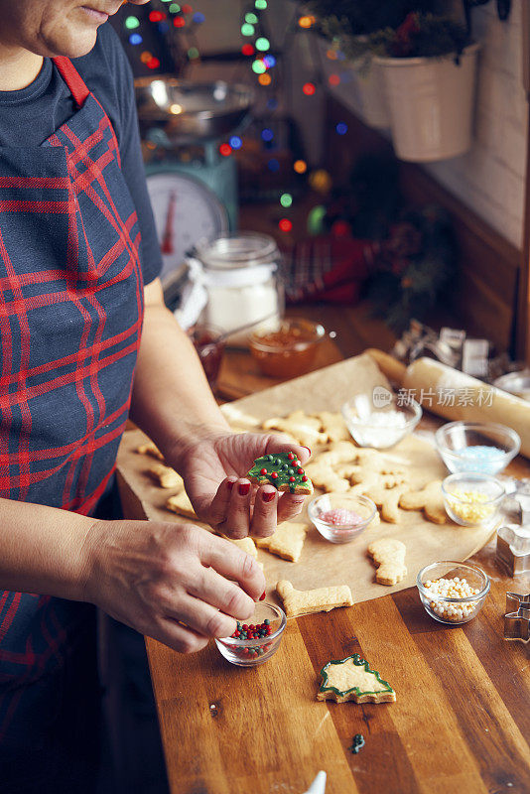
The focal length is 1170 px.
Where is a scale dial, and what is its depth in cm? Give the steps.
Position in the image: (183, 216)
Edges: (168, 284), (183, 174)
Span in the image = sqrt((183 - 168)**2 + (284 - 174)**2) = 111 px
True span ~ 15.6 cm
Depth = focal length * true span / span in the image = 1170 * 15.6 / 111 = 164.4 cm
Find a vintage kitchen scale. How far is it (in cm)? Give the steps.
Position in the image: (189, 163)
Edges: (169, 304), (193, 83)
Span in the image = sqrt((193 - 169)**2 + (304 - 83)**2) = 222 px
True span ~ 31.2 cm
Depth = focal length * true span / span in the image = 1170 * 31.2 / 222 = 164.4 cm
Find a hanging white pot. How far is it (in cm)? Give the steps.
Position in the image: (431, 104)
Edges: (428, 162), (433, 58)
Span in the image = sqrt((433 - 428)**2 + (162 - 58)**2) = 104 px
True span ~ 12.7 cm
Depth = focal length * true span / span in the image = 1170 * 12.7 / 104 = 142.9 cm
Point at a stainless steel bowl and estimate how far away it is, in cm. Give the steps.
Position in the image: (191, 107)
Edges: (137, 104), (248, 111)
Span in the image = sqrt((248 - 137)**2 + (111 - 104)**2) = 111 px
True span ~ 16.0 cm
Depth = focal length * true span / span in the image = 1170 * 16.0 / 111 = 168.6 cm
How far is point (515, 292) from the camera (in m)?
1.41
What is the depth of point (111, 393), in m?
1.12
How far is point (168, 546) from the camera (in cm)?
99.1
